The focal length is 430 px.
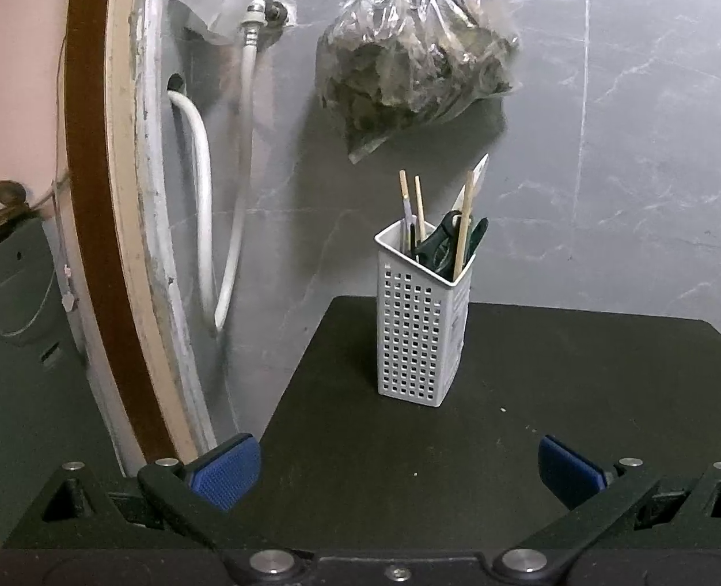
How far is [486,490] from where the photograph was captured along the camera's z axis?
322 millimetres

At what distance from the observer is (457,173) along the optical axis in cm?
60.7

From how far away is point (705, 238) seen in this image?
21.79 inches

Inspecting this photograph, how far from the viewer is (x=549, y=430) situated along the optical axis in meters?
0.382

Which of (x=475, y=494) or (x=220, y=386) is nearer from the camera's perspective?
(x=475, y=494)

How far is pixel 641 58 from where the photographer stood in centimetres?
47.8

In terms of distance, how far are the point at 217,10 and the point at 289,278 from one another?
1.466 ft

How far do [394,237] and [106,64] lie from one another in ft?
1.615

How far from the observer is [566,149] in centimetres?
56.1

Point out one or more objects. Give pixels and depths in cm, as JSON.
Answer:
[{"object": "white hose", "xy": [201, 177], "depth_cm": 51.3}, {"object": "dark tabletop", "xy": [566, 396], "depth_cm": 42.9}, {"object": "white perforated holder", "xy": [420, 327], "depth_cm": 40.5}, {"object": "grey marble wall", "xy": [682, 137], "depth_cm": 50.7}, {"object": "plastic bag", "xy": [416, 45], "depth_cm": 41.4}]

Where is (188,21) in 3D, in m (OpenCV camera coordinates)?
(-0.277, -0.431, 0.539)

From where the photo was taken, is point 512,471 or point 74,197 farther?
point 74,197

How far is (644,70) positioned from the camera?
0.485 metres

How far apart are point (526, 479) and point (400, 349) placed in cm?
17.6

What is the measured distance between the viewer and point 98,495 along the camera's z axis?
71 mm

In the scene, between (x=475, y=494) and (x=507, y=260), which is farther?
(x=507, y=260)

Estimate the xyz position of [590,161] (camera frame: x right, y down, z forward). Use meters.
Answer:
(0.341, -0.206, 0.559)

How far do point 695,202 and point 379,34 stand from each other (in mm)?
562
